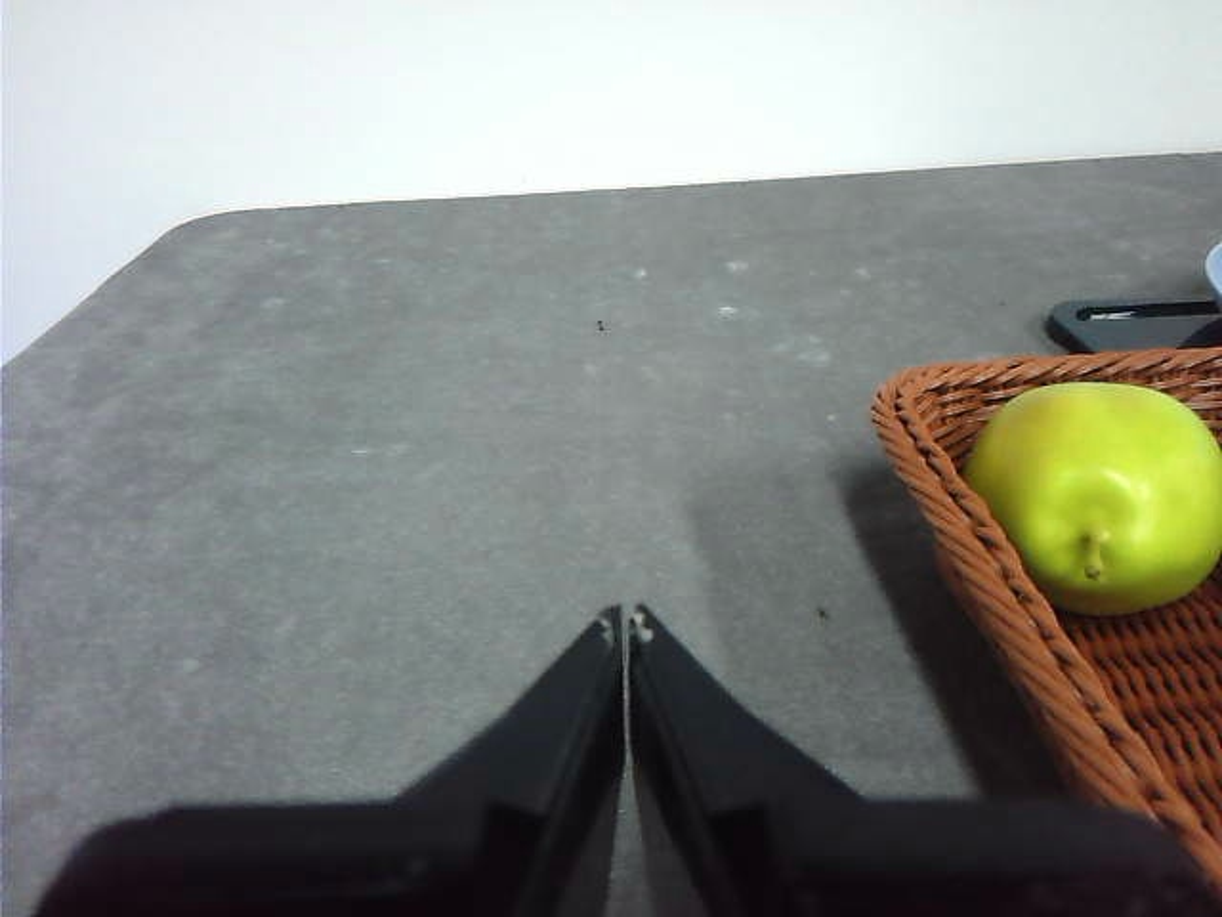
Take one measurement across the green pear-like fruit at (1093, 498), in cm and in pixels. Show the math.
Physical size ≈ 6.8 cm
Endpoints: (1093, 383), (1093, 614)
Size in pixels = 614 - 383 = 231 px
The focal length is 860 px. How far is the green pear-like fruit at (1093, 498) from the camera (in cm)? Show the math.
Depth = focal length × physical size / size in pixels = 860 × 6.8 / 231 = 25.3 cm
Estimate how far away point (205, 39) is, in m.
0.64
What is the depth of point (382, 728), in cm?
26.8
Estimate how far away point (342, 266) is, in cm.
60.6
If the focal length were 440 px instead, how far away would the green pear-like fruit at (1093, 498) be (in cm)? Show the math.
Depth = focal length × physical size / size in pixels = 440 × 6.8 / 231 = 13.0 cm
